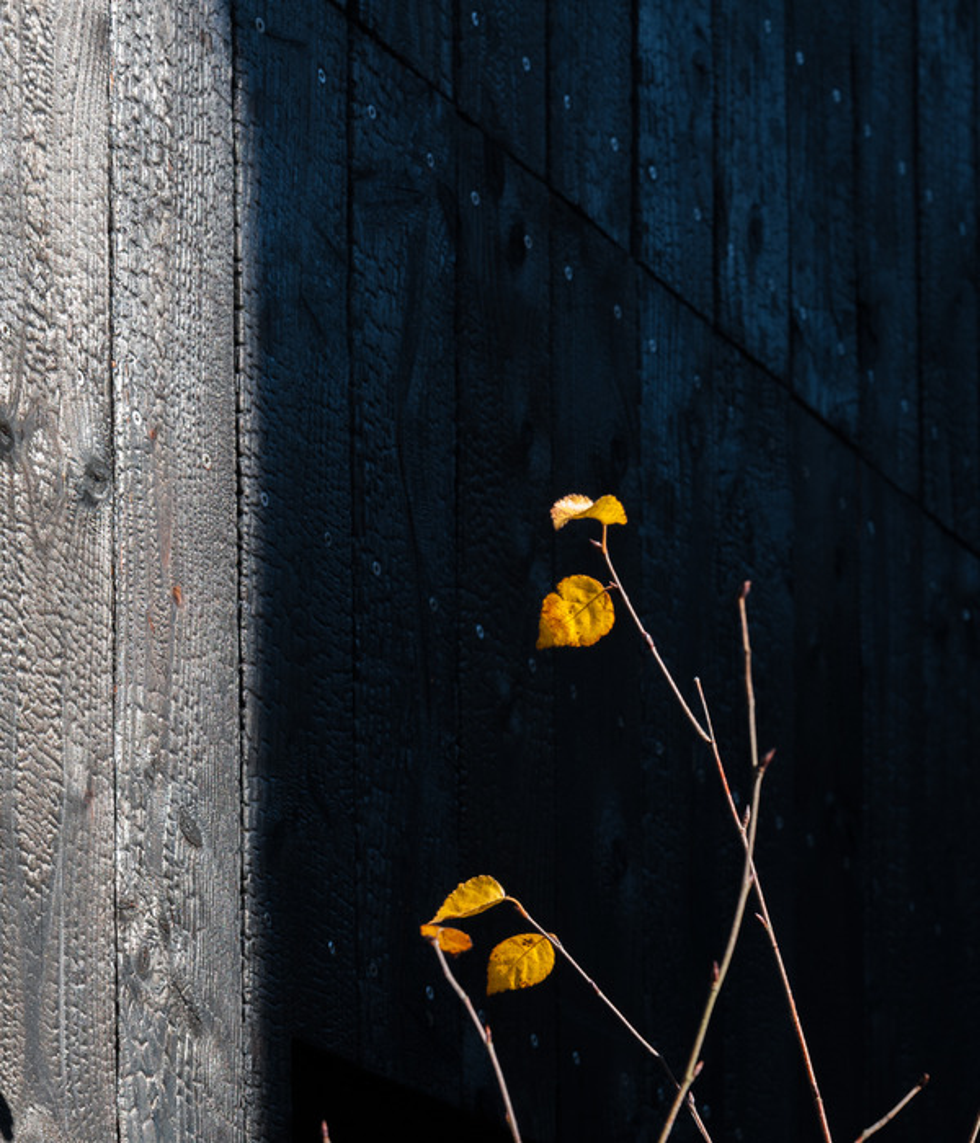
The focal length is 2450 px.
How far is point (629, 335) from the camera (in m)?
1.856
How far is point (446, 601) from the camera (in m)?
1.670
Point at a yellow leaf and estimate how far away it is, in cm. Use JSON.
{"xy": [575, 614], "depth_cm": 134.8}
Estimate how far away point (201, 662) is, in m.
1.496
